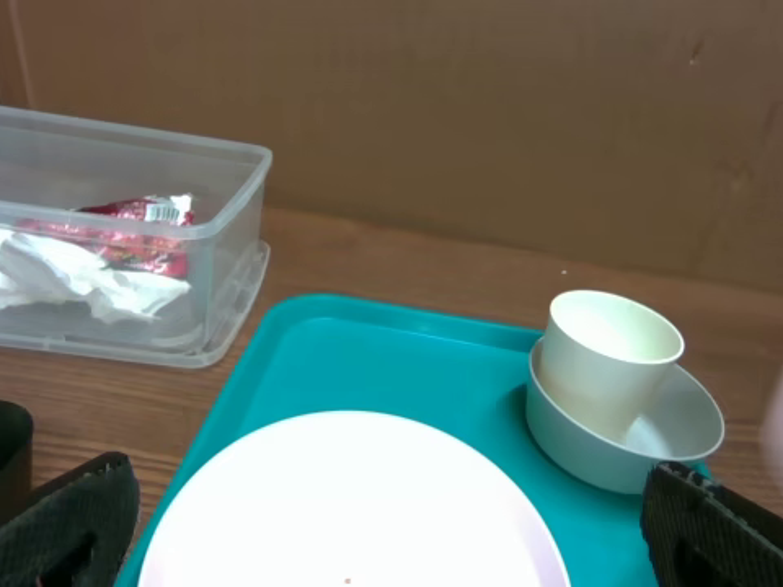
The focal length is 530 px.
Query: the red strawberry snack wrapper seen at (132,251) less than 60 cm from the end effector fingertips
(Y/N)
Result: Y
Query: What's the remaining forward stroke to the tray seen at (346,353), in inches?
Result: The tray seen at (346,353) is 10.4 in ahead.
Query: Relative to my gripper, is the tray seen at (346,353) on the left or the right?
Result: Left, that's it.
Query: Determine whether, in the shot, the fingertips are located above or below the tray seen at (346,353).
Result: The fingertips appear below the tray seen at (346,353) in the shot.
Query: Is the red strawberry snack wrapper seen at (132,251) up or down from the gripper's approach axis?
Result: The gripper should go down.
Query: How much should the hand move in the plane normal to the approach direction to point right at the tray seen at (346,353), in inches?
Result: Move 1.4 in to the left and 5.5 in down.
